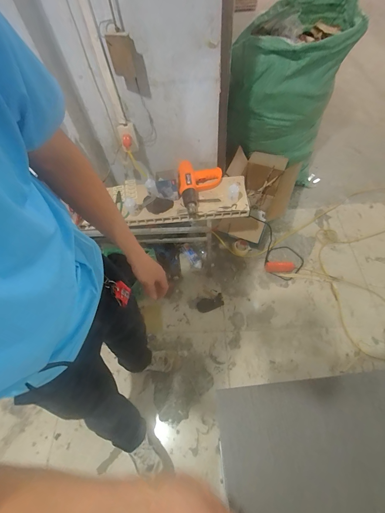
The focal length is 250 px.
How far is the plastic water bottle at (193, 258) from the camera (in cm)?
149.4
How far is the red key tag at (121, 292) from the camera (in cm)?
66.3
